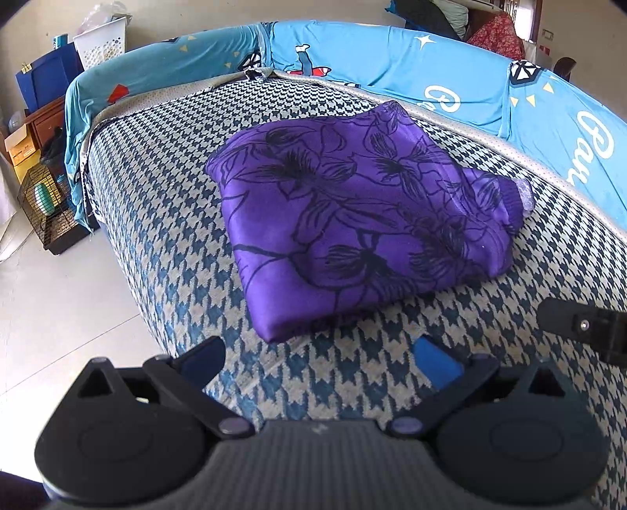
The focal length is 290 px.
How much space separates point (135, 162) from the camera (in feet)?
1.20

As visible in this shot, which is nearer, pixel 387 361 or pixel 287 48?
pixel 387 361

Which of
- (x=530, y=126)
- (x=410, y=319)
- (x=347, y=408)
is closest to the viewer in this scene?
(x=347, y=408)

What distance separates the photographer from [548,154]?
0.35 metres

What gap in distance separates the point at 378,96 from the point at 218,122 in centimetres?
31.4

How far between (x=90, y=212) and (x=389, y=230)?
2.486ft

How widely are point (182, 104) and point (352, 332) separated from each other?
24.33 inches

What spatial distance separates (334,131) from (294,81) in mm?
457

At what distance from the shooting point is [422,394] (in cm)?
16.6

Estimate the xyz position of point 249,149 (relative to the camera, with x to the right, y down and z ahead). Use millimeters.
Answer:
(-64, -109, 240)

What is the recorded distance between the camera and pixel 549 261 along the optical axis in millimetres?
244

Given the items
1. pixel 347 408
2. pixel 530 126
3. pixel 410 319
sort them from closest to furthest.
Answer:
pixel 347 408, pixel 410 319, pixel 530 126

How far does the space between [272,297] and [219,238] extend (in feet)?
0.42

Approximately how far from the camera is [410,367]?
0.587ft

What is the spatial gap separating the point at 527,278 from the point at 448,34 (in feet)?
6.42

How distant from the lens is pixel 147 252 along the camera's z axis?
26.0 cm

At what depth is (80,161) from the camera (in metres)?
0.47

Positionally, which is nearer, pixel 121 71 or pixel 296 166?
pixel 296 166

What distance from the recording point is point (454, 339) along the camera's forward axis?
0.19m

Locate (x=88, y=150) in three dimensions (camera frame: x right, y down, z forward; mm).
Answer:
(-520, -271, 459)

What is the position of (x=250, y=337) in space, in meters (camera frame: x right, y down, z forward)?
(-0.048, 0.046, 0.194)

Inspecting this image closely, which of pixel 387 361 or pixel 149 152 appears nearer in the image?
pixel 387 361

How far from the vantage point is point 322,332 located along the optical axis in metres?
0.20
